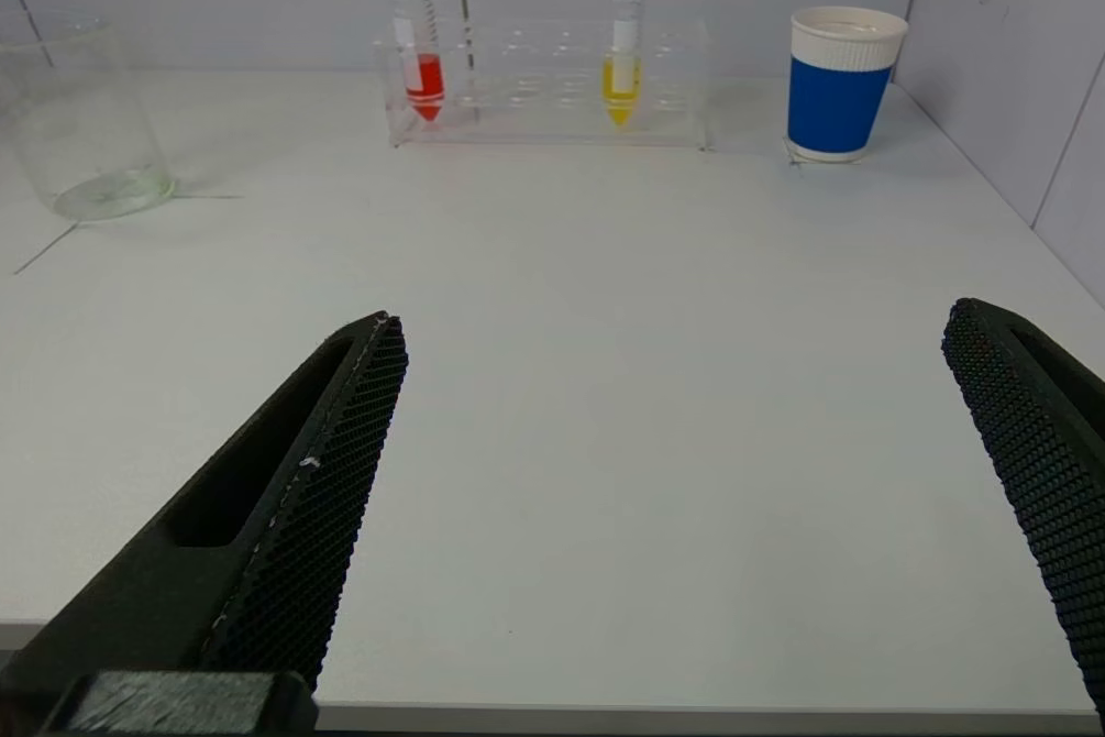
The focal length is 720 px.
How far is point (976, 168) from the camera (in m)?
0.51
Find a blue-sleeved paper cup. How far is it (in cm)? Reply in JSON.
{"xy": [847, 39], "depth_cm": 45.6}
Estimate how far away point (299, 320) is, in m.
0.36
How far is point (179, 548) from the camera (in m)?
0.08
